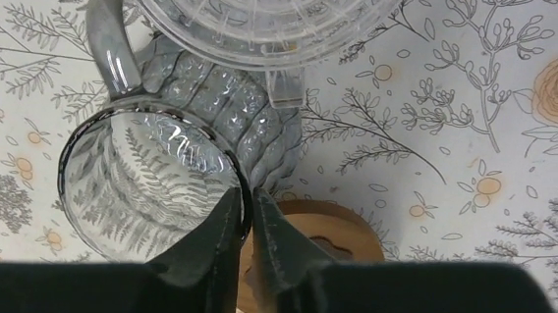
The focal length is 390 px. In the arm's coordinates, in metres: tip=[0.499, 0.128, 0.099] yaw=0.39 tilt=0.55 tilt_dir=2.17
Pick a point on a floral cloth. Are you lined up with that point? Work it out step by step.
Floral cloth: at (432, 118)
Where the gripper would land: (265, 133)
Offset right in the image ≈ 0.093 m
Offset up in the image ≈ 0.011 m
Image right, in the arm's axes = (cos(yaw), sin(yaw)) = (cos(0.39), sin(0.39)) = (0.925, 0.380)
Image up, in the arm's axes = (-sin(yaw), cos(yaw)) = (-0.380, 0.925)
Move = offset right · image right + offset up · image up = 0.093 · (0.925, 0.380) + 0.011 · (-0.380, 0.925) = (0.082, 0.046) m
New position = tip + move = (0.499, 0.128) + (0.082, 0.046) = (0.581, 0.174) m
Length of the move = √(0.082² + 0.046²) = 0.094 m
Lined up (within 0.02 m)? 0.094 ≥ 0.02, so no
